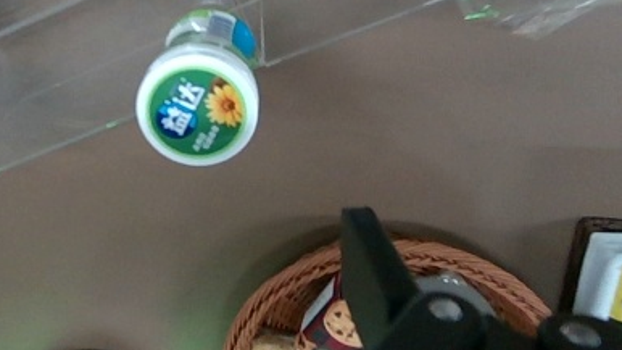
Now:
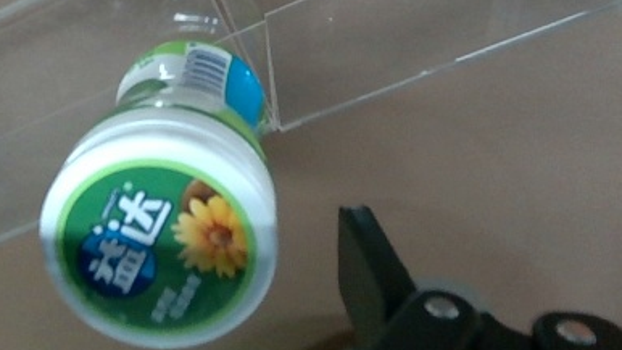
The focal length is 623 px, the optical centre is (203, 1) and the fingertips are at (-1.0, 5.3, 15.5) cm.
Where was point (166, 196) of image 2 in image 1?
[202, 84]
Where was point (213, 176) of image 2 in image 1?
[226, 75]
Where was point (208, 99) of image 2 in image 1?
[222, 40]
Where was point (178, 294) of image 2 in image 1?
[207, 135]
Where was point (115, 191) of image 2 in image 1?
[176, 82]
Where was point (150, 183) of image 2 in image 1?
[194, 78]
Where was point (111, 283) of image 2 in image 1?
[173, 130]
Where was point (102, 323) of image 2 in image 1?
[168, 151]
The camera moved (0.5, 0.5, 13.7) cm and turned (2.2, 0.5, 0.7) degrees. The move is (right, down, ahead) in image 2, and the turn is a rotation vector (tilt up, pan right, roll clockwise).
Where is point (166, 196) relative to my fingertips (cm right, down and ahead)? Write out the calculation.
Match in image 1: (202, 84)
Lens distortion: small
With the camera's turn undone = (202, 84) rotated by (-2.2, -0.5, -0.7) degrees = (198, 109)
Disparity in y = 109 − 196 = -87 px
Pixels from centre = 109 − 1 = 108 px
Depth = (focal length × move down − pixels from centre × move ahead) ÷ disparity = (623 × 0.5 − 108 × 13.7) ÷ (-87) = (311.5 − 1479.6) ÷ (-87) = -1168.1 ÷ (-87) = 13.4 cm
Right of the camera = (x − centre x) × depth ÷ focal length = (166 − 203) × 13.4 ÷ 623 = -0.8 cm
Down from the camera = (y − centre y) × depth ÷ focal length = (196 − 1) × 13.4 ÷ 623 = 4.2 cm
Offset = (right, down, depth) − fingertips = (-0.8, 4.2, 13.4) − (-1.0, 5.3, 15.5) = (0.2, -1.1, -2.1) cm
Between the fingers? maybe
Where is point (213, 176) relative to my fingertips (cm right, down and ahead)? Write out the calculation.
Match in image 1: (226, 75)
Lens distortion: small
With the camera's turn undone = (226, 75) rotated by (-2.2, -0.5, -0.7) degrees = (222, 99)
Disparity in y = 99 − 176 = -77 px
Pixels from centre = 99 − 1 = 98 px
Depth = (focal length × move down − pixels from centre × move ahead) ÷ disparity = (623 × 0.5 − 98 × 13.7) ÷ (-77) = (311.5 − 1342.6) ÷ (-77) = -1031.1 ÷ (-77) = 13.4 cm
Right of the camera = (x − centre x) × depth ÷ focal length = (213 − 203) × 13.4 ÷ 623 = 0.2 cm
Down from the camera = (y − centre y) × depth ÷ focal length = (176 − 1) × 13.4 ÷ 623 = 3.8 cm
Offset = (right, down, depth) − fingertips = (0.2, 3.8, 13.4) − (-1.0, 5.3, 15.5) = (1.2, -1.5, -2.1) cm
Between the fingers? maybe
